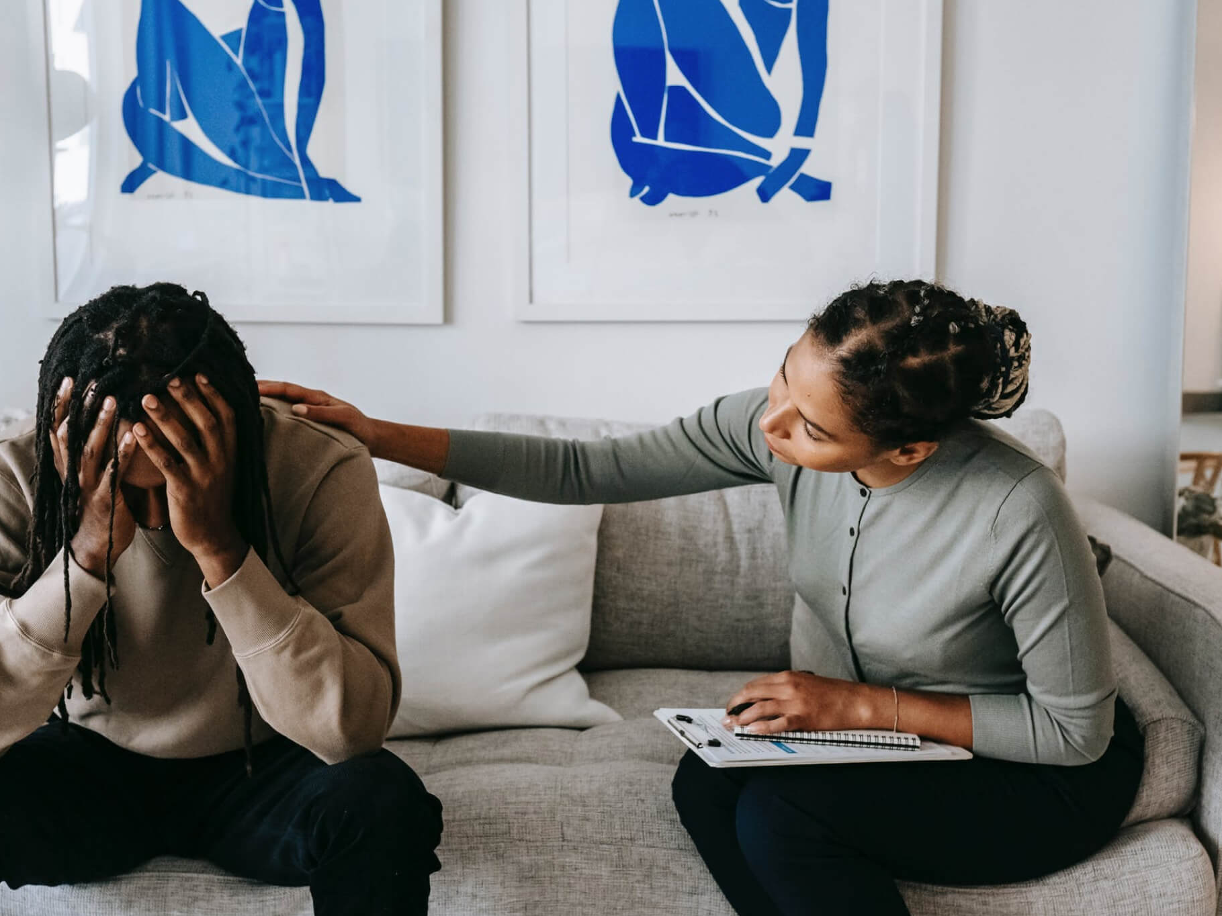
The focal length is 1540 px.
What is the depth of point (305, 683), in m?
1.486
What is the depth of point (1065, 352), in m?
2.411
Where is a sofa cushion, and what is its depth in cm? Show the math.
Pixel: (633, 843)
Endpoints: (5, 892), (1204, 872)
Size in pixels = sqrt((1204 - 5)^2 + (892 - 872)^2) = 1199 px
True size ≈ 127.7 cm
Distance = focal length * true size / size in pixels = 1540 * 127.7 / 1199 = 164.0 cm
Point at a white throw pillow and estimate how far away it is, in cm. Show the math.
Pixel: (493, 613)
Endpoints: (477, 497), (506, 726)
Size in pixels = sqrt((506 - 477)^2 + (726 - 497)^2) = 231 px
True size ≈ 30.3 cm
Distance = focal length * true size / size in pixels = 1540 * 30.3 / 231 = 202.0 cm
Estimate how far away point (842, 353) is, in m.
1.496
